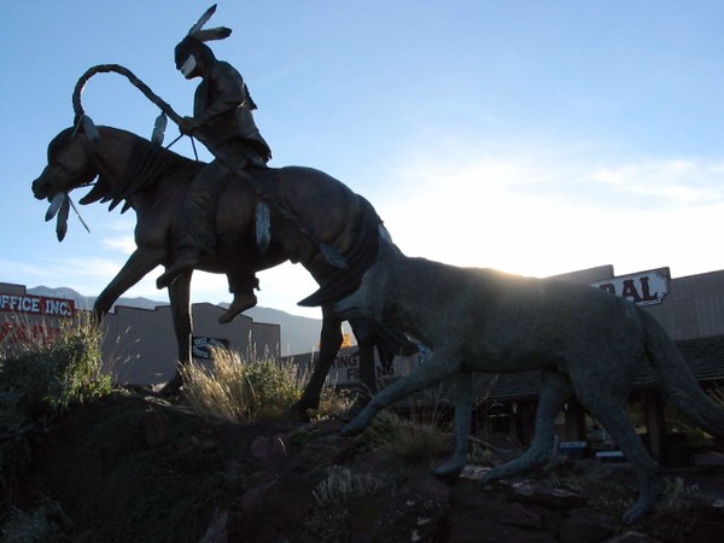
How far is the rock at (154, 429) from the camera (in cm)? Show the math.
Opposite edges: (151, 408), (151, 446)
Real size ≈ 29.5 cm
Apparent size = 446 − 408 = 38 px
Focal length ≈ 850 px
Depth = focal length × real size ÷ apparent size = 850 × 29.5 ÷ 38 = 659.9 cm
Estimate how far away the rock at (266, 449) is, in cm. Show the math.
Opposite edges: (249, 448), (287, 448)
Real size ≈ 28.5 cm
Apparent size = 287 − 249 = 38 px
Depth = focal length × real size ÷ apparent size = 850 × 28.5 ÷ 38 = 637.5 cm
